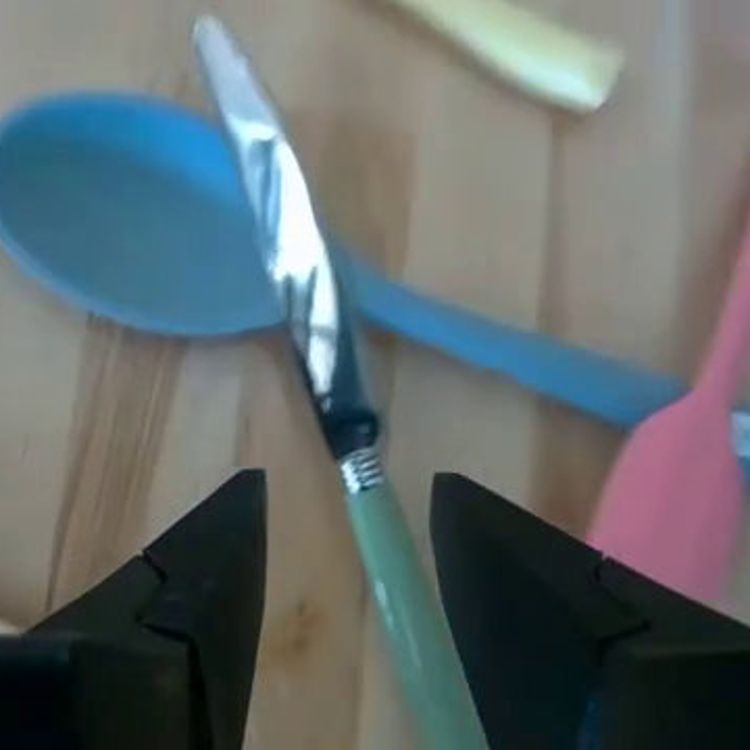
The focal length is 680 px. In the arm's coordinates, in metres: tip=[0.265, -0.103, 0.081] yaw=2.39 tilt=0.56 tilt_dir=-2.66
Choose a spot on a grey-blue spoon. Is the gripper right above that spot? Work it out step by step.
Grey-blue spoon: at (130, 209)
Going straight down, the gripper lands at: (273, 499)
Error right in the picture ≈ -0.040 m
Error up in the picture ≈ 0.072 m
Picture right, in the arm's axes = (cos(yaw), sin(yaw)) = (cos(2.39), sin(2.39)) = (-0.731, 0.683)
Picture up, in the arm's axes = (-sin(yaw), cos(yaw)) = (-0.683, -0.731)
Move = error right × picture right + error up × picture up = -0.040 × (-0.731, 0.683) + 0.072 × (-0.683, -0.731) = (-0.020, -0.080) m
New position = tip + move = (0.265, -0.103) + (-0.020, -0.080) = (0.245, -0.183) m
Distance to move = √((-0.020)² + (-0.080)²) = 0.082 m
Lined up (within 0.02 m)? 0.082 ≥ 0.02, so no
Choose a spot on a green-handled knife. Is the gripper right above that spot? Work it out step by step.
Green-handled knife: at (353, 451)
Going straight down, the gripper lands at: (273, 499)
Error right in the picture ≈ 0.017 m
Error up in the picture ≈ 0.012 m
Picture right, in the arm's axes = (cos(yaw), sin(yaw)) = (cos(2.39), sin(2.39)) = (-0.731, 0.683)
Picture up, in the arm's axes = (-sin(yaw), cos(yaw)) = (-0.683, -0.731)
Move = error right × picture right + error up × picture up = 0.017 × (-0.731, 0.683) + 0.012 × (-0.683, -0.731) = (-0.021, 0.003) m
New position = tip + move = (0.265, -0.103) + (-0.021, 0.003) = (0.244, -0.100) m
Distance to move = √((-0.021)² + 0.003²) = 0.021 m
Lined up (within 0.02 m)? 0.021 ≥ 0.02, so no
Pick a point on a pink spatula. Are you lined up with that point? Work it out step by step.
Pink spatula: at (703, 426)
Going straight down, the gripper lands at: (273, 499)
Error right in the picture ≈ 0.113 m
Error up in the picture ≈ 0.018 m
Picture right, in the arm's axes = (cos(yaw), sin(yaw)) = (cos(2.39), sin(2.39)) = (-0.731, 0.683)
Picture up, in the arm's axes = (-sin(yaw), cos(yaw)) = (-0.683, -0.731)
Move = error right × picture right + error up × picture up = 0.113 × (-0.731, 0.683) + 0.018 × (-0.683, -0.731) = (-0.095, 0.064) m
New position = tip + move = (0.265, -0.103) + (-0.095, 0.064) = (0.170, -0.039) m
Distance to move = √((-0.095)² + 0.064²) = 0.115 m
Lined up (within 0.02 m)? 0.115 ≥ 0.02, so no
